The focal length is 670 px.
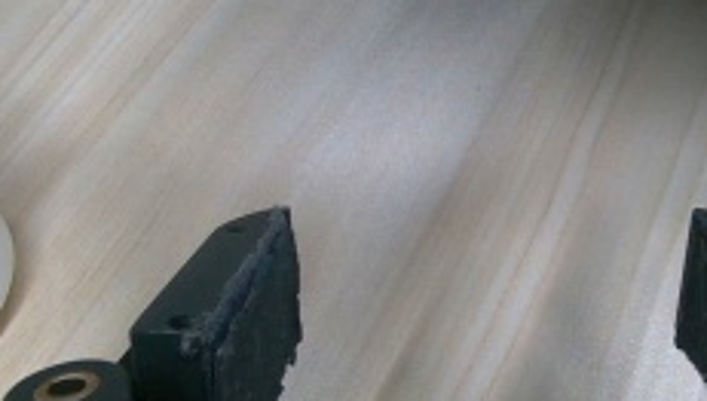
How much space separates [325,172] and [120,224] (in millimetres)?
49

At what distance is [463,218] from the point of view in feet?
0.500

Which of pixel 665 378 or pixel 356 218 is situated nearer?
pixel 665 378

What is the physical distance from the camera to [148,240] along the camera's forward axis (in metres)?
0.160

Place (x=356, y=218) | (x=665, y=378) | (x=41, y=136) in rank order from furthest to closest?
(x=41, y=136)
(x=356, y=218)
(x=665, y=378)

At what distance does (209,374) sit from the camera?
70 millimetres

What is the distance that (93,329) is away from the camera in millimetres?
151

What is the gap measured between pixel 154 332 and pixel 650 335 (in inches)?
4.21

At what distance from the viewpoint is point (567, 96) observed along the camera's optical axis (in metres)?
0.164

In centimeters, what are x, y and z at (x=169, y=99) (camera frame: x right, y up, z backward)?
(-4.6, 2.6, -17.7)

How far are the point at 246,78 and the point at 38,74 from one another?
5.5 cm

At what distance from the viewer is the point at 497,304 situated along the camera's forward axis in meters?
0.142

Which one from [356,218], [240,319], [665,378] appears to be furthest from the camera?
[356,218]

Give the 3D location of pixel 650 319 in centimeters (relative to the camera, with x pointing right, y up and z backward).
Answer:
(6.4, -2.6, -13.6)

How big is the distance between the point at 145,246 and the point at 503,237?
82mm

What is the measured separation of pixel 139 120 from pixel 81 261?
1.52 inches

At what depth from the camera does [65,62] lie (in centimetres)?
18.7

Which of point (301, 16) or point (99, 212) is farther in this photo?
point (301, 16)

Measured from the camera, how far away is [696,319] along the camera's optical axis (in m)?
0.091

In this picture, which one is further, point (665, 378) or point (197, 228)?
point (197, 228)

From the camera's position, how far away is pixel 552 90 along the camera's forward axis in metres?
0.166

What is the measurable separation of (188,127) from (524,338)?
0.319 ft

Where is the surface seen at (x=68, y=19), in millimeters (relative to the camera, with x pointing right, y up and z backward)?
(-78, 50, -194)
